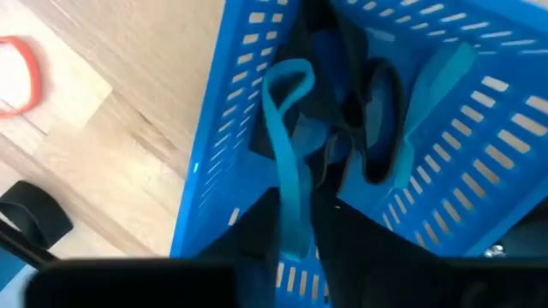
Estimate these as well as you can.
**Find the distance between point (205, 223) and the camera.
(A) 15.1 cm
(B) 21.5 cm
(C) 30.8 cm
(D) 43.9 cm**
A

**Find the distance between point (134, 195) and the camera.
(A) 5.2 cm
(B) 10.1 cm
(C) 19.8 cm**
C

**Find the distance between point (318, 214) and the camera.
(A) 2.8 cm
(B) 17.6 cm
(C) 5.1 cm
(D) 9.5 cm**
D

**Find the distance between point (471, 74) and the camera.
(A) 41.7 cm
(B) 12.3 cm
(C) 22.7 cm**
B

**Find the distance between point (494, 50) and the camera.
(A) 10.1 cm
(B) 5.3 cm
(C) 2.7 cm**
A

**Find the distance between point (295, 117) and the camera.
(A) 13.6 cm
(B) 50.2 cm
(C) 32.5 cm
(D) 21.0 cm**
A

